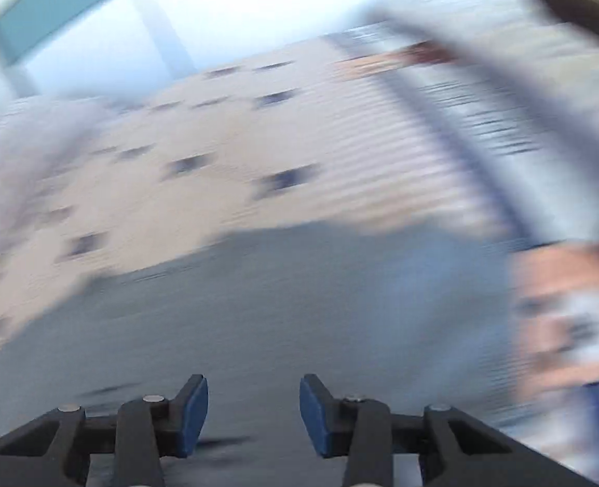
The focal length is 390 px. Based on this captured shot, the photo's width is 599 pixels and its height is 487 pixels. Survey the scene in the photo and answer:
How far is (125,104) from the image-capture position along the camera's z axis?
1554 mm

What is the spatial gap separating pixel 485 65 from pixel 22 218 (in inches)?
35.57

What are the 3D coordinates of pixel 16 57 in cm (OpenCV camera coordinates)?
(-128.6, -94.7, 131.6)

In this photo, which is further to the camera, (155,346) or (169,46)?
(169,46)

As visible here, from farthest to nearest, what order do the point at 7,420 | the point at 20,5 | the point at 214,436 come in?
the point at 20,5
the point at 7,420
the point at 214,436

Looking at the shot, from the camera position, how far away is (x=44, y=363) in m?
0.314

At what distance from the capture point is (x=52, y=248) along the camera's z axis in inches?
21.32

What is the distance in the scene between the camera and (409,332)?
0.734ft

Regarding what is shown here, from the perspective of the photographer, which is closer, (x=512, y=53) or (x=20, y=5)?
(x=512, y=53)

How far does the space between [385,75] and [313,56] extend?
1.034 ft

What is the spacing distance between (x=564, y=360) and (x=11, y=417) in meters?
0.449

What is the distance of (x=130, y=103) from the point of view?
155.2 centimetres

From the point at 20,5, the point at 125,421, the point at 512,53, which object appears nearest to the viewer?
the point at 125,421

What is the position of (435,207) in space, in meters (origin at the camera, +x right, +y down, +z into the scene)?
(0.116, -0.032, 0.315)

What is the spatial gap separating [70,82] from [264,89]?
1.269m

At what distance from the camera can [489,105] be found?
1.401 ft

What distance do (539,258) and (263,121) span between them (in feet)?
1.566

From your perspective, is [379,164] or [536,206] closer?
[536,206]

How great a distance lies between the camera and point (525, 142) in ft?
1.136

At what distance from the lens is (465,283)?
0.765 ft

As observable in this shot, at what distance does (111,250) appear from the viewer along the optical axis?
1.492 ft

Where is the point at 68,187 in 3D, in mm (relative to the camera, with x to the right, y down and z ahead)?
(-517, -142, 761)

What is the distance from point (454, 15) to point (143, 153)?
61.8 centimetres
